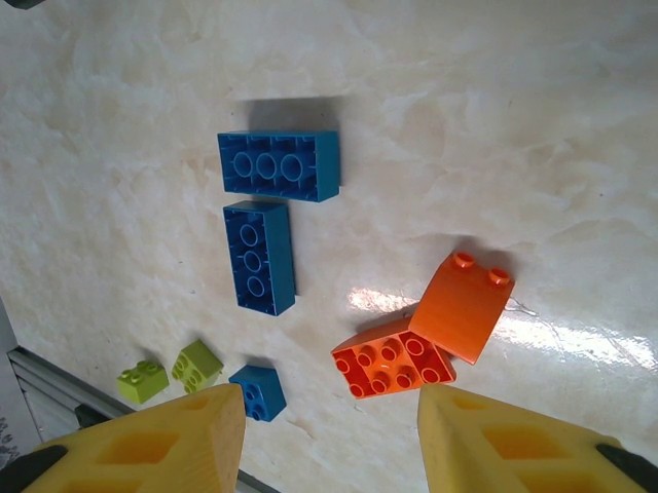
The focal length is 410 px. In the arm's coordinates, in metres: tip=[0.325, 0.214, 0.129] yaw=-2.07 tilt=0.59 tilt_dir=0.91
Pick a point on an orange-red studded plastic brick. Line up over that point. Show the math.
Orange-red studded plastic brick: at (465, 298)
Where the gripper would land: (466, 258)
Offset right in the image: about 0.004 m
Offset up in the image: about -0.014 m
Image right, in the arm's axes = (cos(yaw), sin(yaw)) = (cos(-2.07), sin(-2.07)) = (-0.479, -0.878)
Image up, in the arm's axes = (-sin(yaw), cos(yaw)) = (0.878, -0.479)
Move = offset right * image right + offset up * image up = 0.004 * (-0.479, -0.878) + (-0.014) * (0.878, -0.479) = (-0.014, 0.003) m
Target = tip + move = (0.325, 0.214) + (-0.014, 0.003) = (0.311, 0.217) m
Length of the move = sqrt((-0.014)^2 + 0.003^2) = 0.014 m
Lined up before moving (within 0.02 m)? 0.014 < 0.02, so yes
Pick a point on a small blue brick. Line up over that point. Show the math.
Small blue brick: at (286, 164)
Where the gripper would land: (466, 258)
Offset right in the image: about -0.089 m
Offset up in the image: about 0.036 m
Image right, in the arm's axes = (cos(yaw), sin(yaw)) = (cos(-2.07), sin(-2.07)) = (-0.479, -0.878)
Image up, in the arm's axes = (-sin(yaw), cos(yaw)) = (0.878, -0.479)
Move = offset right * image right + offset up * image up = -0.089 * (-0.479, -0.878) + 0.036 * (0.878, -0.479) = (0.074, 0.061) m
Target = tip + move = (0.325, 0.214) + (0.074, 0.061) = (0.399, 0.275) m
Length of the move = sqrt(0.074^2 + 0.061^2) = 0.096 m
Lined up before moving (within 0.02 m)? 0.096 >= 0.02, so no
